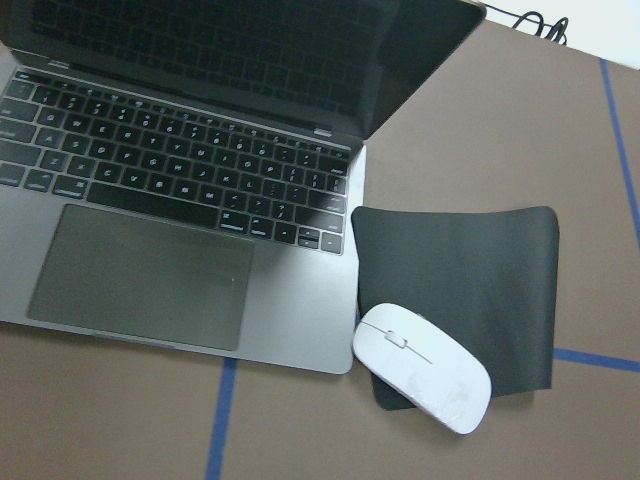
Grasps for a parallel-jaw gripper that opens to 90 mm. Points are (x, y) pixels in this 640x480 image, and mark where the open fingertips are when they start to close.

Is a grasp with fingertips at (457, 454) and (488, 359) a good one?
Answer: No

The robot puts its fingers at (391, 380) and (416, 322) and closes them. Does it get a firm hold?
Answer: No

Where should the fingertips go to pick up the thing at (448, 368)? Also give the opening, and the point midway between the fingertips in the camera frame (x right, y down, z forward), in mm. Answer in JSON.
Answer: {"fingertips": [[399, 411], [443, 325]], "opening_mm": 80, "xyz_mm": [79, 95, 357]}

